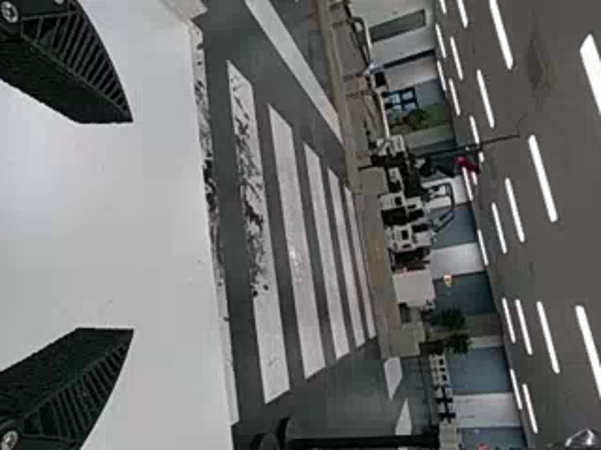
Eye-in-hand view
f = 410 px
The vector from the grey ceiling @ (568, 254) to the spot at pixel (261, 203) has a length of 4.7 metres.
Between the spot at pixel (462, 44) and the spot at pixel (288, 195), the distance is 8.4 metres.
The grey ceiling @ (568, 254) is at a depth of 5.6 metres.
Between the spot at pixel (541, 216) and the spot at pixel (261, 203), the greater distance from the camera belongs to the spot at pixel (541, 216).
